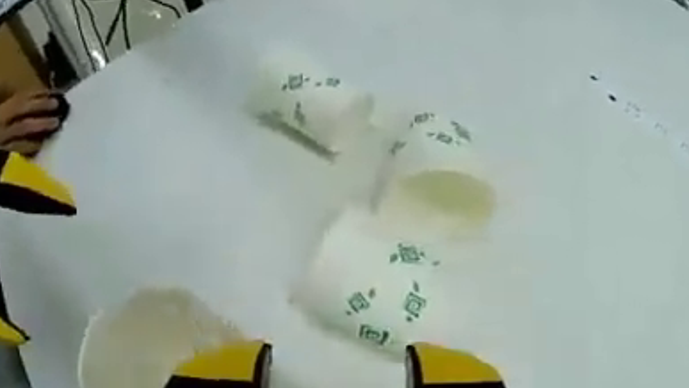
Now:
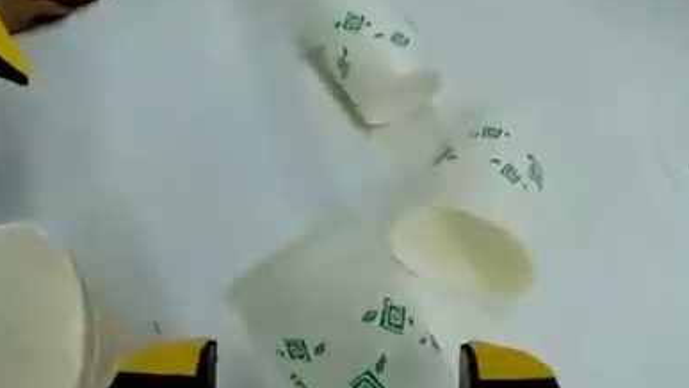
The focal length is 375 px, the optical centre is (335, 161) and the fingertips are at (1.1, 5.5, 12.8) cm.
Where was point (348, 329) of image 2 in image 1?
[384, 273]
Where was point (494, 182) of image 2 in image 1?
[435, 147]
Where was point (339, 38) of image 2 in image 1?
[288, 97]
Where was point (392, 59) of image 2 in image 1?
[334, 98]
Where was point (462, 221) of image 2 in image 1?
[425, 179]
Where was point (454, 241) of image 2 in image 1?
[428, 204]
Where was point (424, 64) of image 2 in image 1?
[358, 92]
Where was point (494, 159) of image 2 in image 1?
[429, 133]
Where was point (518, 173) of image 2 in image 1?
[449, 136]
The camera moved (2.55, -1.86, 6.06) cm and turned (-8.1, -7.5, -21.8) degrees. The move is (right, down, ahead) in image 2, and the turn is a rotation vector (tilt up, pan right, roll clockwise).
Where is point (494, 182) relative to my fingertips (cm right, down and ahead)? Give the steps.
Match in image 1: (435, 147)
Lens distortion: small
Corrected for the turn = (435, 147) rotated by (8.1, 7.5, 21.8) degrees = (498, 143)
Disparity in y = 143 − 182 = -39 px
Pixels from centre = 143 − 161 = -18 px
Depth = (focal length × move down − pixels from centre × move ahead) / disparity = (375 × (-1.86) − (-18) × 6.06) / (-39) = (-697.5 − (-109.08)) / (-39) = -588.42 / (-39) = 15.1 cm
Right of the camera ≈ 6.8 cm
Down from the camera ≈ 0.9 cm
Offset = (right, down, depth) − fingertips = (6.8, 0.9, 15.1) − (1.1, 5.5, 12.8) = (5.7, -4.6, 2.3) cm
Would the fingertips close on that exact spot? no
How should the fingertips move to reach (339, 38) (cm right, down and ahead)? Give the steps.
Match in image 1: (288, 97)
Lens distortion: small
Corrected for the turn = (288, 97) rotated by (8.1, 7.5, 21.8) degrees = (374, 38)
Disparity in x = 374 − 339 = 35 px
Pixels from centre = 374 − 335 = 39 px
Depth = (focal length × move right − pixels from centre × move ahead) / disparity = (375 × 2.55 − 39 × 6.06) / 35 = (956.25 − 236.34) / 35 = 719.91 / 35 = 20.6 cm
Right of the camera ≈ 0.2 cm
Down from the camera ≈ -7.1 cm
Offset = (right, down, depth) − fingertips = (0.2, -7.1, 20.6) − (1.1, 5.5, 12.8) = (-0.9, -12.6, 7.8) cm
Would the fingertips close on that exact spot? no
